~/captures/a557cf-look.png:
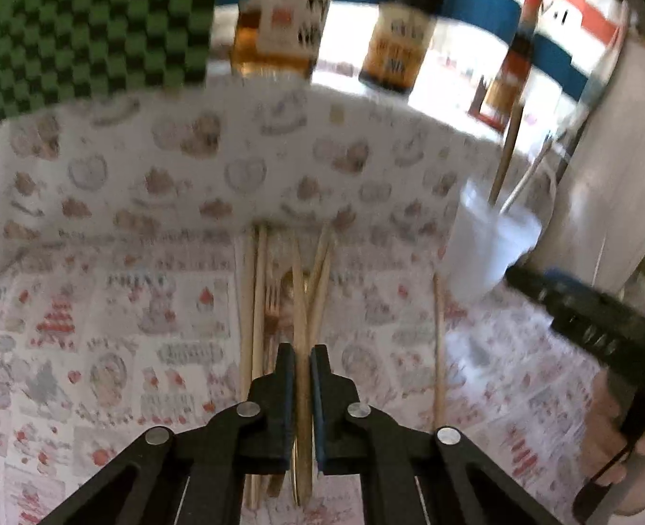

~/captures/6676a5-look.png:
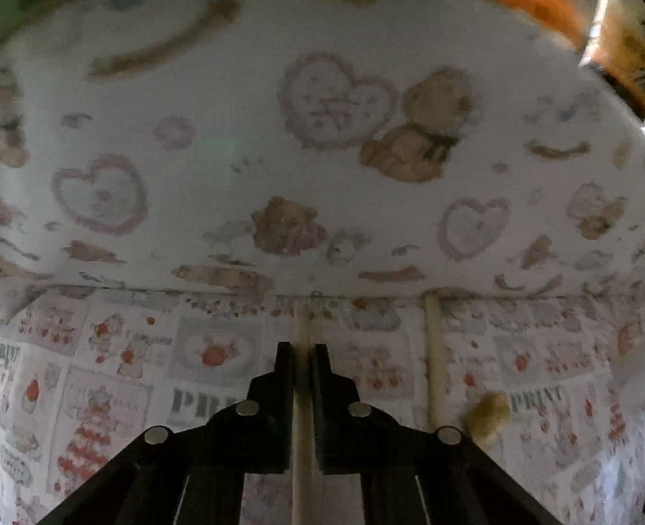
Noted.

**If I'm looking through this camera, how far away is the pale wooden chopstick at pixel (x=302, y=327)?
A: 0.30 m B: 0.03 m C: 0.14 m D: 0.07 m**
C

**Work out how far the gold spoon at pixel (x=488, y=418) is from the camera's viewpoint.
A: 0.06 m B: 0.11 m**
B

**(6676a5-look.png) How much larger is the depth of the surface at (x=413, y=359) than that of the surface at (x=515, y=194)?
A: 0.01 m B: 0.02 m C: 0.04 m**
C

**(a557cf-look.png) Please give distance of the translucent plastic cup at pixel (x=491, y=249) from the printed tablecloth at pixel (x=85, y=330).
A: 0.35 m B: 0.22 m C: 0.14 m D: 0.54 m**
A

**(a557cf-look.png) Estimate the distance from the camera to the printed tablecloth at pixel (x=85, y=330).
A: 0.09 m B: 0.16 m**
B

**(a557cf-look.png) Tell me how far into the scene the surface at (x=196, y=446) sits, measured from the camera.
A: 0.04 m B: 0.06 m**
B

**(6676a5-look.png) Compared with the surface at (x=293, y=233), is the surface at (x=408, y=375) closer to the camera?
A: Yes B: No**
B

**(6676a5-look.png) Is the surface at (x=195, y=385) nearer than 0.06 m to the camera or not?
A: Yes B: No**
B

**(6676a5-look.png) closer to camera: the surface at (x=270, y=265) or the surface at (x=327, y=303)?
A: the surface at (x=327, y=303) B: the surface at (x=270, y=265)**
B

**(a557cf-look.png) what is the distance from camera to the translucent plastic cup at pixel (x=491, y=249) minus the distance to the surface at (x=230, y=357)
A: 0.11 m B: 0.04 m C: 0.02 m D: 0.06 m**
D

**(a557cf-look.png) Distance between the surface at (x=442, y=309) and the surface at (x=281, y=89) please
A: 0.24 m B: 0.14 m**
A

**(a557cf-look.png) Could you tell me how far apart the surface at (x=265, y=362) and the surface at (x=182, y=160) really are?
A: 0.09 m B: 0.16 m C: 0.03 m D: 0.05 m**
B

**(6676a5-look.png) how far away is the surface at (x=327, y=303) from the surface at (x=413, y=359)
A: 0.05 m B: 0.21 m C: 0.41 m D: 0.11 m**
A

